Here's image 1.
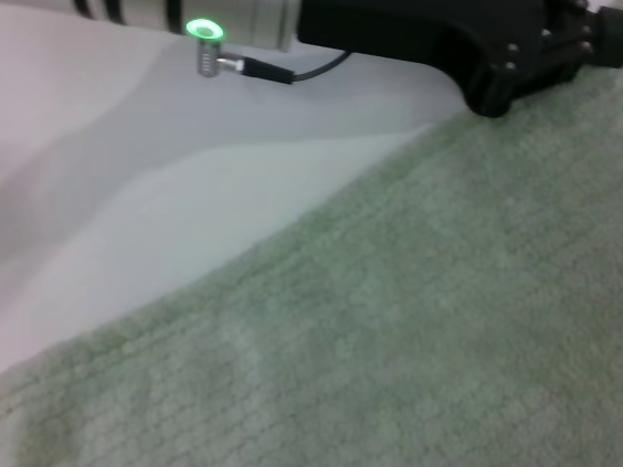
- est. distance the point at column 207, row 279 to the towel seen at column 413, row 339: 9 centimetres
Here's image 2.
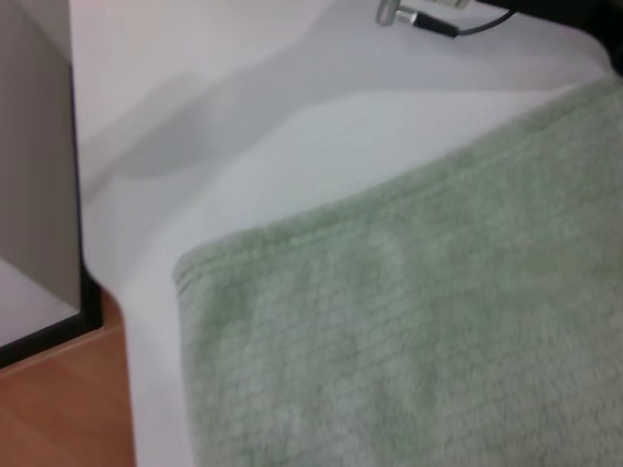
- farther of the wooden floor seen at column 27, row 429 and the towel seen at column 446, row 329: The wooden floor
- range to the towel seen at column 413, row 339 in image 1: 26 centimetres
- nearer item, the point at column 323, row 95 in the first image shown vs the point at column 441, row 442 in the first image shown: The point at column 441, row 442 in the first image shown
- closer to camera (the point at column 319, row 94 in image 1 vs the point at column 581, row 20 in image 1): The point at column 581, row 20 in image 1
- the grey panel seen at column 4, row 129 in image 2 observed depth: 124 centimetres
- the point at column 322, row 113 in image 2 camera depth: 42 centimetres
